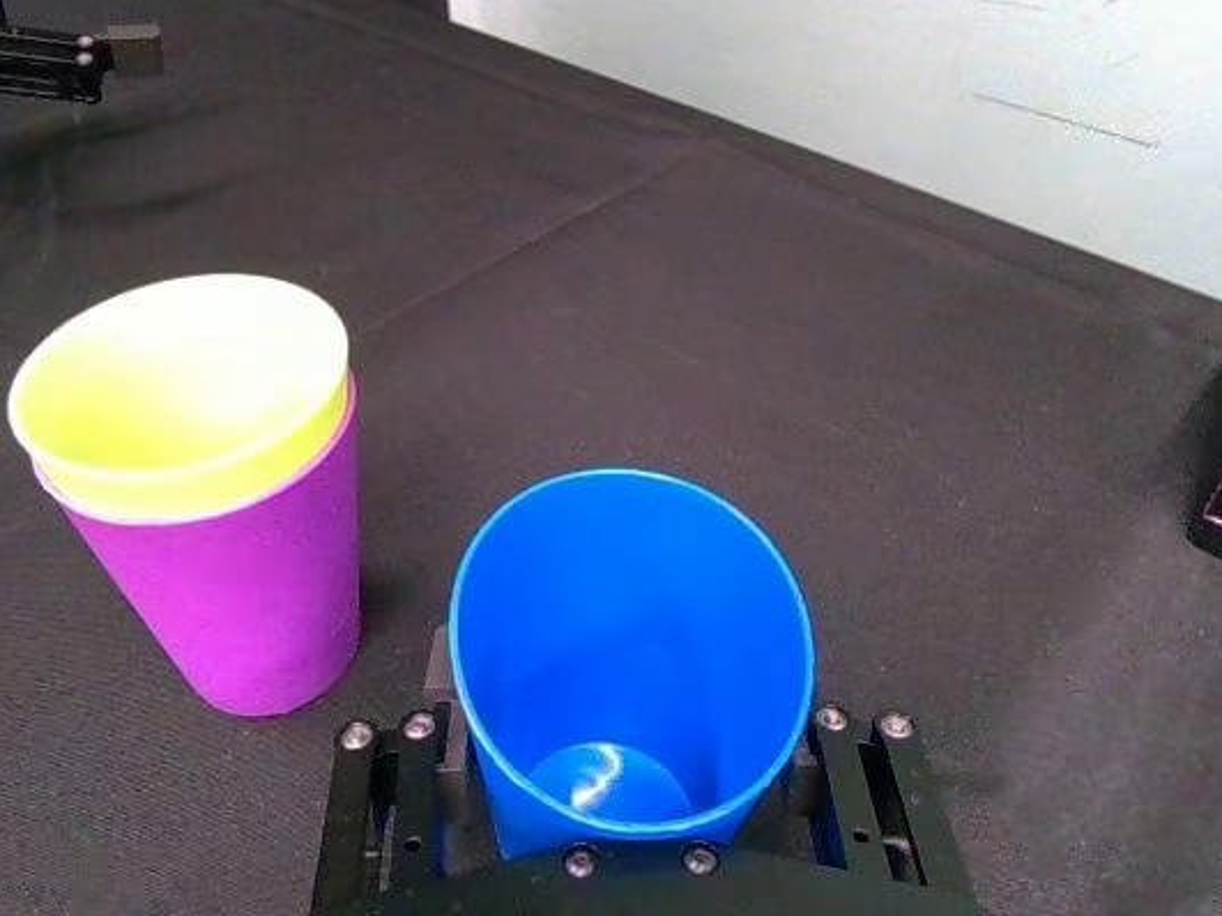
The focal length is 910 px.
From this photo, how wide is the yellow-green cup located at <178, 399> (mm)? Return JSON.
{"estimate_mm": 59}
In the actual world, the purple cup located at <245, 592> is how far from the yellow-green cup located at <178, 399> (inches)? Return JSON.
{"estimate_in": 2.0}
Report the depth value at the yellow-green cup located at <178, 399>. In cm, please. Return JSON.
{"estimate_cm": 20.4}
